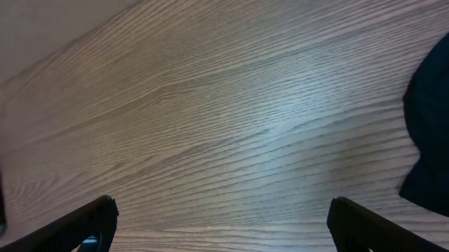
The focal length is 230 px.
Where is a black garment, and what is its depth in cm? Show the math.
Pixel: (424, 189)
Opposite edges: (424, 59), (424, 206)
Span in pixels = 206 - 59 = 147 px
Actual span: about 15.0 cm
Depth = focal length * actual span / span in pixels = 230 * 15.0 / 147 = 23.5 cm
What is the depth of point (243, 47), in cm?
30.9
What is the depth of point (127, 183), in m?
0.39
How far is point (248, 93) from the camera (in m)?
0.31
